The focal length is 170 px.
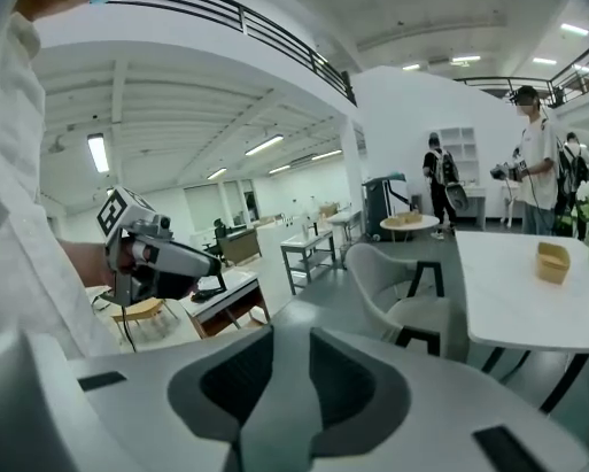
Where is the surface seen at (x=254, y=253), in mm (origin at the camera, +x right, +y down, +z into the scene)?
(-993, 424, 4196)

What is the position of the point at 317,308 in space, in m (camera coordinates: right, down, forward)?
(0.216, 0.678, 1.536)

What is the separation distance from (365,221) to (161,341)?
3.906 m

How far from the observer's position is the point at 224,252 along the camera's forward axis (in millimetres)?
3873

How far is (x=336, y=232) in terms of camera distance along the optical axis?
12.523 feet

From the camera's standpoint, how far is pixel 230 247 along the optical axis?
3692mm

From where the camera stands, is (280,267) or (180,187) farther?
(180,187)

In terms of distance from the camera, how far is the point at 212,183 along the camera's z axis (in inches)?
210.88

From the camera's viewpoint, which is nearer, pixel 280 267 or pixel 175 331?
pixel 175 331

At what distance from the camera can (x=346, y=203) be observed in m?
6.248

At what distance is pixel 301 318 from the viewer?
4.750ft

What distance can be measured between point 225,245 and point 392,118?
4586 millimetres

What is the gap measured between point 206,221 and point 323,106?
15.498ft

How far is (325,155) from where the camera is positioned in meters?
5.567

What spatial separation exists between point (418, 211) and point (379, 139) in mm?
1779

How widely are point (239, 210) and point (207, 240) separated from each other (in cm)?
146.4

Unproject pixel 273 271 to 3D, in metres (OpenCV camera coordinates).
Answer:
(-0.400, 0.689, 3.285)

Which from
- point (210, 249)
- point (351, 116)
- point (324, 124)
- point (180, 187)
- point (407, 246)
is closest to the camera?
point (407, 246)

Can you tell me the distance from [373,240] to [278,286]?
5.942 feet

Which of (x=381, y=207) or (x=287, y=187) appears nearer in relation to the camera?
(x=381, y=207)

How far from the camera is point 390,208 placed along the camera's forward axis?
2.569m

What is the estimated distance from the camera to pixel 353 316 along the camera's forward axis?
1.325m

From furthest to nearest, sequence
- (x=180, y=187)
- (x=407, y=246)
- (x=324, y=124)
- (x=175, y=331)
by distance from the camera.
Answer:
1. (x=180, y=187)
2. (x=324, y=124)
3. (x=407, y=246)
4. (x=175, y=331)
